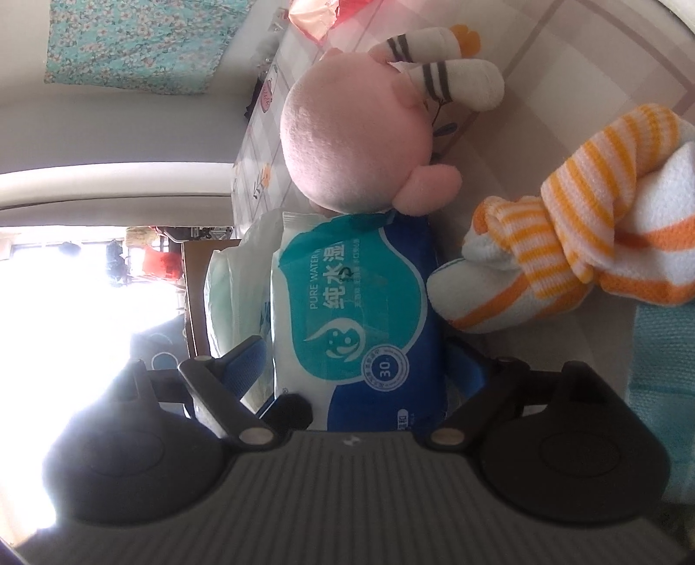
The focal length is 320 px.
far object the spot at 535,153 vs the orange-striped plush near 587,239 = the spot at 535,153
depth at the pink plush near 348,131 = 13.3 cm
camera range to the spot at 222,310 = 21.6 cm
the spot at 325,91 distance to camera = 13.3 cm
depth to the spot at 146,163 = 147.5 cm
distant one of the spot at 555,352, the spot at 371,111 = the spot at 371,111
